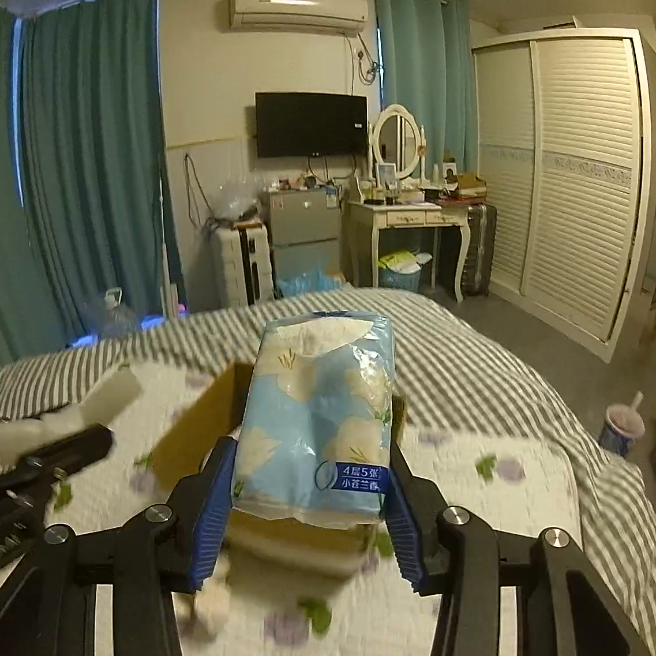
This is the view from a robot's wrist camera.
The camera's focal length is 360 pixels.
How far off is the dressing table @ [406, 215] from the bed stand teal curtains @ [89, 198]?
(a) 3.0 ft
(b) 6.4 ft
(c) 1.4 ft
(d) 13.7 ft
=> b
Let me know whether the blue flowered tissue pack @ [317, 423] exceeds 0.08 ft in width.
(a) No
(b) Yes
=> b
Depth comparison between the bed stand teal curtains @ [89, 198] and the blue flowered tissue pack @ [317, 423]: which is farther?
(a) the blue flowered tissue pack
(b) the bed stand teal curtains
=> b
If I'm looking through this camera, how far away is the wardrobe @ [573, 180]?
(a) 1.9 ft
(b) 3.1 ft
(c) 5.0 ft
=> c
